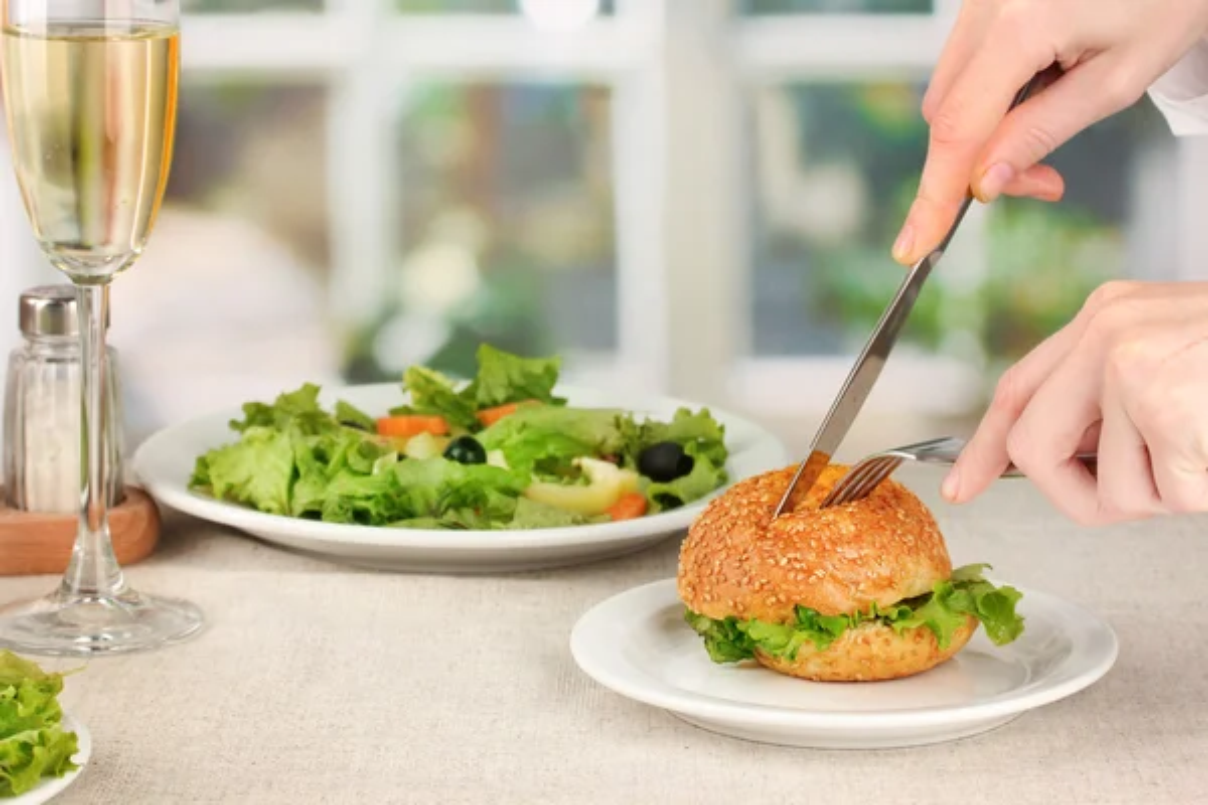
Pick the farther one: the white round plate at column 441, row 546 or the carrot piece at column 413, row 425.
Options: the white round plate | the carrot piece
the carrot piece
Please tell me the depth of the spot at column 1068, row 640 as seen from the camera.
Options: 168.9 centimetres | 307.9 centimetres | 50.8 centimetres | 92.7 centimetres
92.7 centimetres
How far away does the spot at column 1204, row 622 sit from the point where this was shot?
Options: 98.3 centimetres | 340.1 centimetres | 182.9 centimetres | 632.6 centimetres
98.3 centimetres
